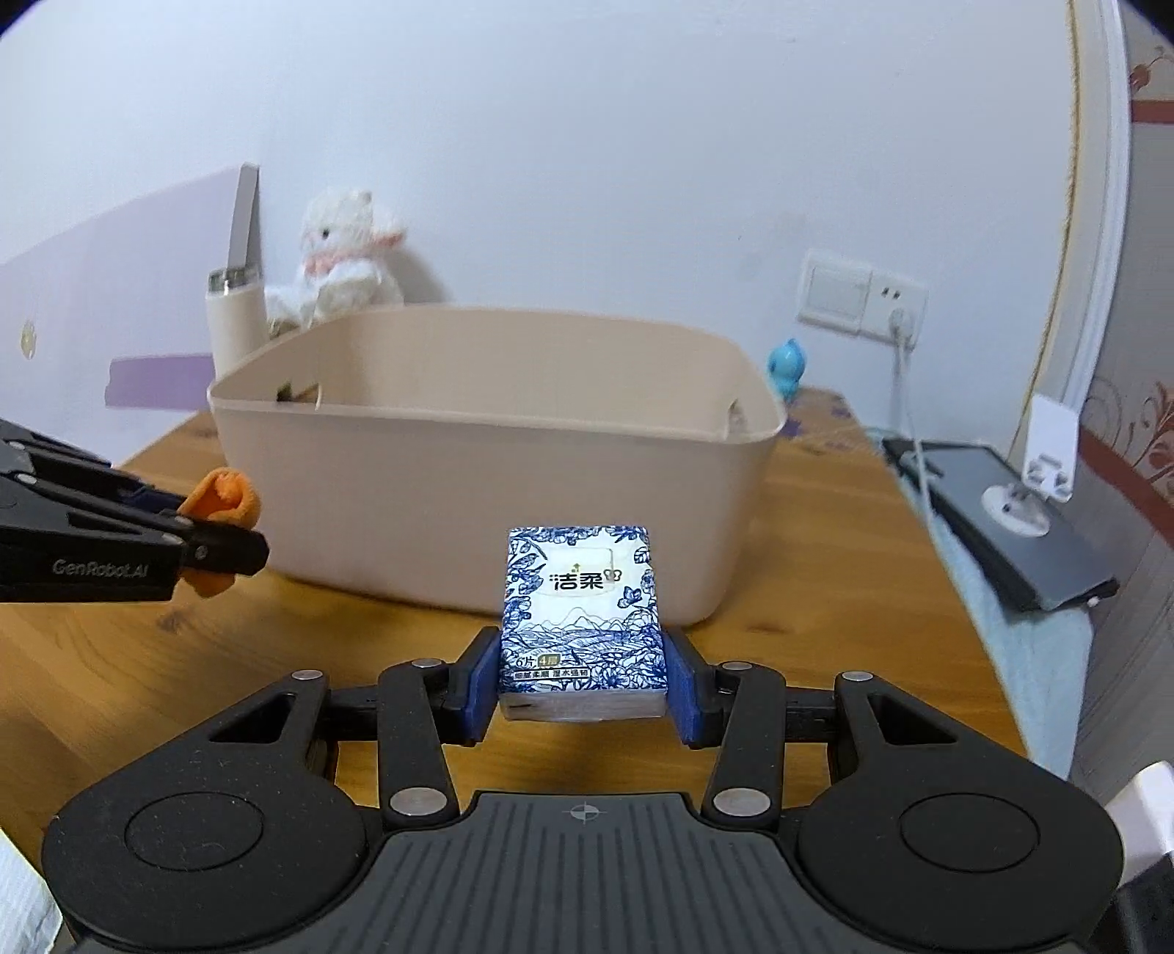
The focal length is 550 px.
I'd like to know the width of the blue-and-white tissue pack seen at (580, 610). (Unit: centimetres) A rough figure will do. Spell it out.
Four centimetres

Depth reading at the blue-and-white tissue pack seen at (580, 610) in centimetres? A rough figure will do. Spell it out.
Fourteen centimetres

